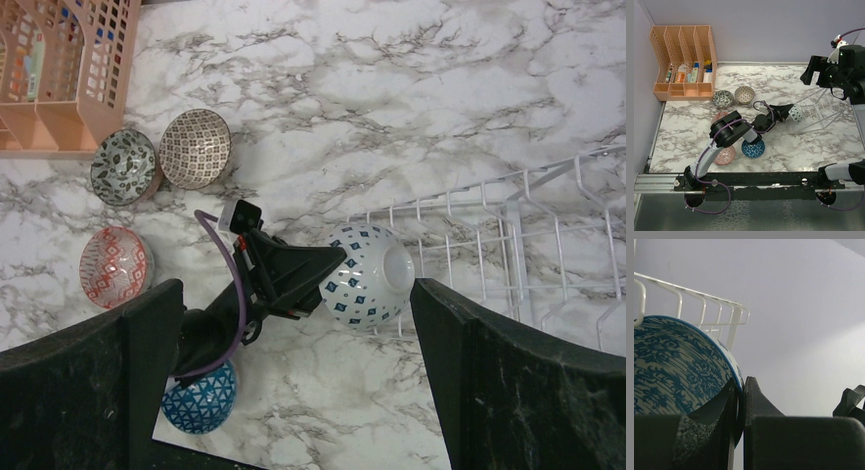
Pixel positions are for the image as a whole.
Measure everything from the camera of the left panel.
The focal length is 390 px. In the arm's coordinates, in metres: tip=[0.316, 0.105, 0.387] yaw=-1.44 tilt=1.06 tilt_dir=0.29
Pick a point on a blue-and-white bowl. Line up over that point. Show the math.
Blue-and-white bowl: pixel (368, 275)
Going straight down, the gripper lands at: (372, 290)
Offset right in the picture ≈ -0.003 m
Offset up in the picture ≈ 0.015 m
Picture right, in the arm's axes = (cos(yaw), sin(yaw)) = (cos(-1.44), sin(-1.44)) = (0.130, -0.991)
Picture up, in the arm's axes = (-sin(yaw), cos(yaw)) = (0.991, 0.130)
Move = offset right × picture right + offset up × picture up = -0.003 × (0.130, -0.991) + 0.015 × (0.991, 0.130) = (0.014, 0.005) m
Goal = tip + move = (0.316, 0.105) + (0.014, 0.005) = (0.330, 0.110) m
Length of the move = √(0.014² + 0.005²) = 0.015 m
Lined up to begin with (within 0.02 m)? 0.015 < 0.02, so yes
